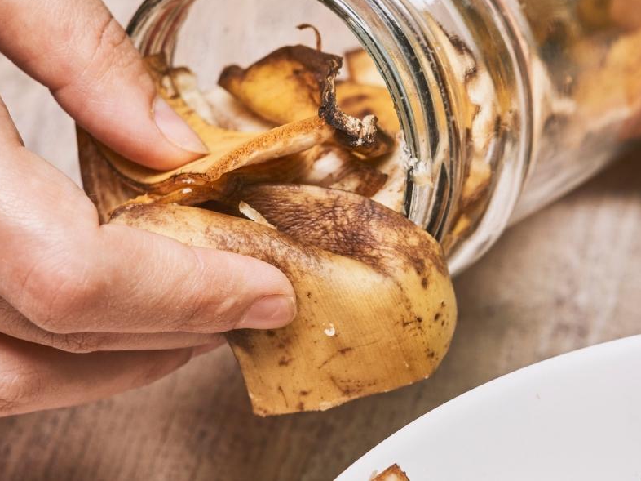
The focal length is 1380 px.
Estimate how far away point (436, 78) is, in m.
0.30
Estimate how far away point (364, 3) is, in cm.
29.7
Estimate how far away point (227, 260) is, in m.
0.27
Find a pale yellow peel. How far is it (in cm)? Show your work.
Position in the image: (333, 288)
Endpoints: (125, 208), (439, 358)
Span in pixels = √((439 - 125)² + (358 - 208)²) = 348 px
Physical span ≈ 7.2 cm
Distance = focal length × physical span / span in pixels = 1380 × 7.2 / 348 = 28.6 cm
